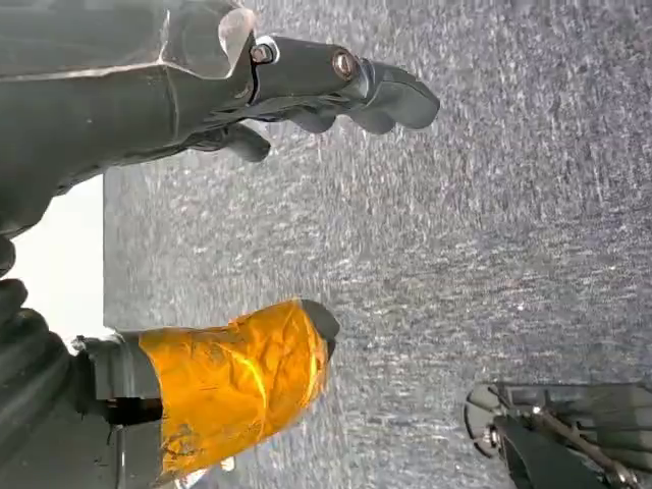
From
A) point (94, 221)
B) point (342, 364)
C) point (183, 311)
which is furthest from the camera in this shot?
point (94, 221)

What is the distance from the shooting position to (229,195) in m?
0.95

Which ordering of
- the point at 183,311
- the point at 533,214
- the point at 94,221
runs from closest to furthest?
the point at 533,214 < the point at 183,311 < the point at 94,221

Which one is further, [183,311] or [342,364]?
[183,311]

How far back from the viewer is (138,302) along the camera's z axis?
3.764 ft

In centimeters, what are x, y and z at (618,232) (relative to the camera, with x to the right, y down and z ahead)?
(34.9, -1.4, 51.7)

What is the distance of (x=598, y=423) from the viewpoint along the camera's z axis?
0.49 metres

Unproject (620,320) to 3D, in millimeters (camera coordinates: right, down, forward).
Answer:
(347, 89, 509)

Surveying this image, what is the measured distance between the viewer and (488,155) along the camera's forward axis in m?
0.61

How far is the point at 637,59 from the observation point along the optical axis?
517 mm

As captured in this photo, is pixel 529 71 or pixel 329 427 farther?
pixel 329 427

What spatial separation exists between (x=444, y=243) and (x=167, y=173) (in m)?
0.75

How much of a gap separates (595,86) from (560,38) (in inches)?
3.27

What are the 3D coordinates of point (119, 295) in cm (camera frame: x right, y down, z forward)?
(-57.4, 14.3, 120.8)

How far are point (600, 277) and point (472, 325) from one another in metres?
0.17

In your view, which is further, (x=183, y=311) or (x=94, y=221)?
(x=94, y=221)

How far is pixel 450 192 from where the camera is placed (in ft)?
2.12

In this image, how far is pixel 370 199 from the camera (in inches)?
28.80

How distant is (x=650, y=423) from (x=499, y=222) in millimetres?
285

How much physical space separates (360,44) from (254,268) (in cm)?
46.8

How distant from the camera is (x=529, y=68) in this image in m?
0.59

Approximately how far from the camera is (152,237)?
1125mm

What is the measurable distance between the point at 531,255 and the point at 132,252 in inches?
39.19
